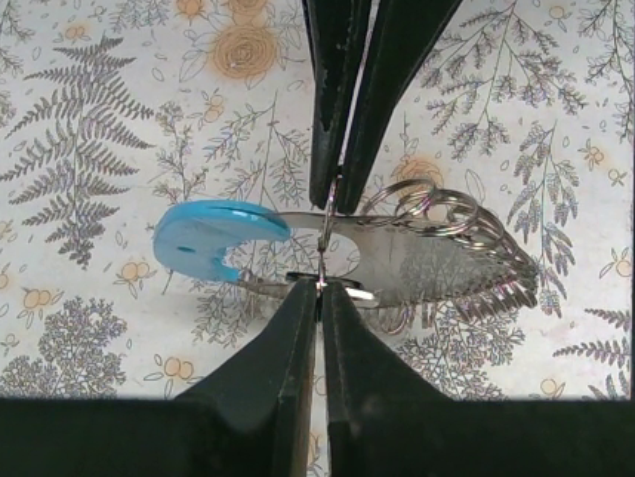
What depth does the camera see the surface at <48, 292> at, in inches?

About 13.2 inches from the camera.

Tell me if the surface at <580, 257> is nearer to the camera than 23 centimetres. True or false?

False.

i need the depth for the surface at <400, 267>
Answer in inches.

Looks like 6.6 inches.

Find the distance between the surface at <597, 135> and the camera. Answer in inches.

The depth is 12.3 inches.

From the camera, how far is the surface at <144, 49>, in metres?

The surface at <144, 49> sits about 0.374 metres away.

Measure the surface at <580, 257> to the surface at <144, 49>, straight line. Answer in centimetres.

Approximately 29.4 centimetres.

